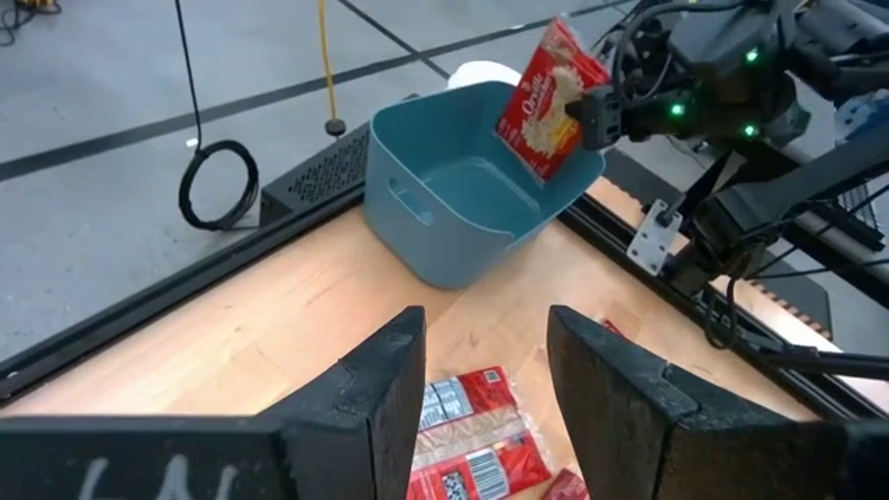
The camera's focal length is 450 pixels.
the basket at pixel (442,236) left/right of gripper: left
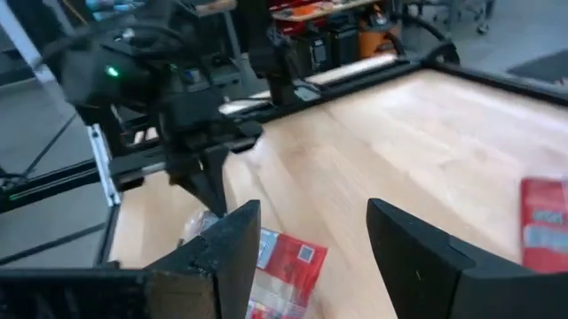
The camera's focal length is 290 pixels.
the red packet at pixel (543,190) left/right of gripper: right
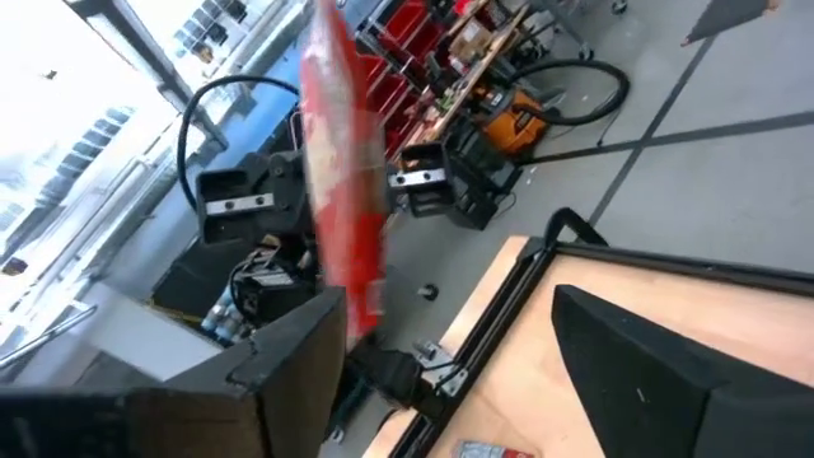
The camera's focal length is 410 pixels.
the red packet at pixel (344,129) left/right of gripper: left
